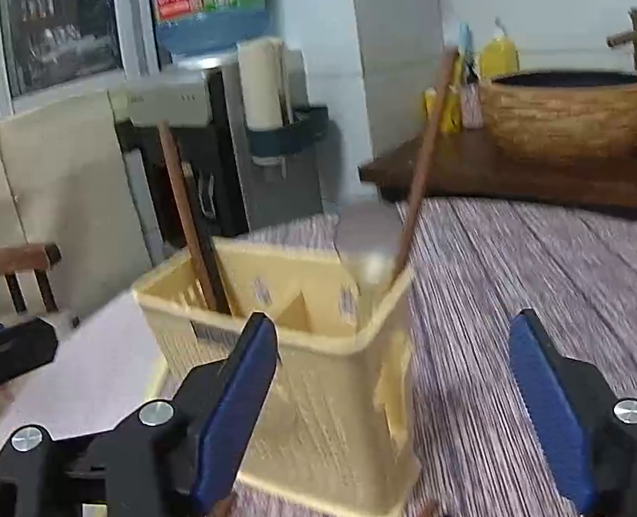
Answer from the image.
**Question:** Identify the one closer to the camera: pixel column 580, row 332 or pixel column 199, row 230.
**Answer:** pixel column 199, row 230

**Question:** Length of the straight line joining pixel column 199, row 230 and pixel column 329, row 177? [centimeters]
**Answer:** 83.4 cm

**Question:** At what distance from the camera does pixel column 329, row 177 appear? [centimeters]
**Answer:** 109.4 cm

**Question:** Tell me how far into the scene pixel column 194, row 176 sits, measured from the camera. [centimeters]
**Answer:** 97.1 cm

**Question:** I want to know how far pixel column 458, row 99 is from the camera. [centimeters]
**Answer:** 105.8 cm

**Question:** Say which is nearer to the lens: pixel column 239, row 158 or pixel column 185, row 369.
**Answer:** pixel column 185, row 369

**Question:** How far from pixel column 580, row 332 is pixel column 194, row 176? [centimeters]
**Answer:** 81.4 cm

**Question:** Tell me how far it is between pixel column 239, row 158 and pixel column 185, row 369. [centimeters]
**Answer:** 70.5 cm

